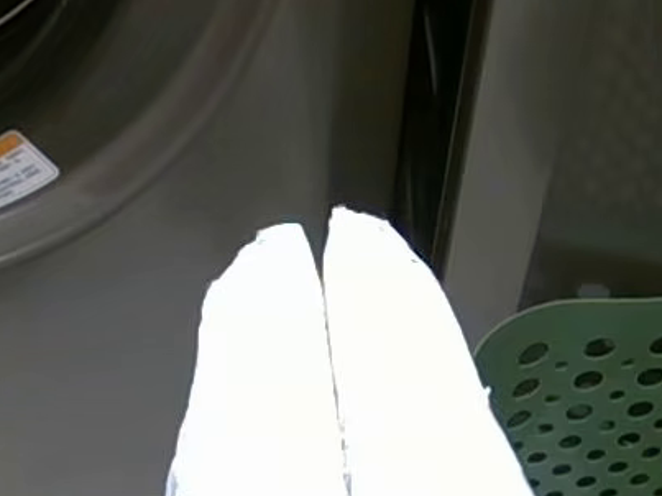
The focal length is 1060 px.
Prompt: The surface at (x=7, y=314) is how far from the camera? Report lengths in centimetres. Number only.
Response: 65.4

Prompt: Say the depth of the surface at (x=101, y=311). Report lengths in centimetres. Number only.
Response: 65.9

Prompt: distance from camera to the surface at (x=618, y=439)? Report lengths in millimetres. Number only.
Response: 694

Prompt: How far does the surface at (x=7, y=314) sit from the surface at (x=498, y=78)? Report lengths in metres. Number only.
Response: 0.330

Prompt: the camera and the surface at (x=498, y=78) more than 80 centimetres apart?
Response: no

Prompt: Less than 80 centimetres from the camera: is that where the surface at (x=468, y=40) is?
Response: yes

